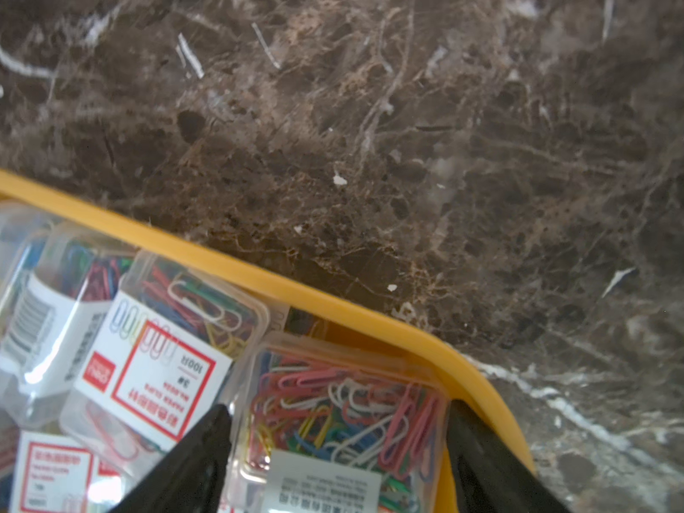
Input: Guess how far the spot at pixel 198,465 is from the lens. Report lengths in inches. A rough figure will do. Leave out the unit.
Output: 3
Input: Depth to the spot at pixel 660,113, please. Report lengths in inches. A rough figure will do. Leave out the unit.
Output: 5
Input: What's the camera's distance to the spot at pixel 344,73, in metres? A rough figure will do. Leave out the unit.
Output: 0.15
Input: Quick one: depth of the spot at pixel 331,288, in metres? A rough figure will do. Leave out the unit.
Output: 0.15
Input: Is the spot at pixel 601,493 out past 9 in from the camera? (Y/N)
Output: N
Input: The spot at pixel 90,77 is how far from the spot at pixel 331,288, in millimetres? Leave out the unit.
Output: 175
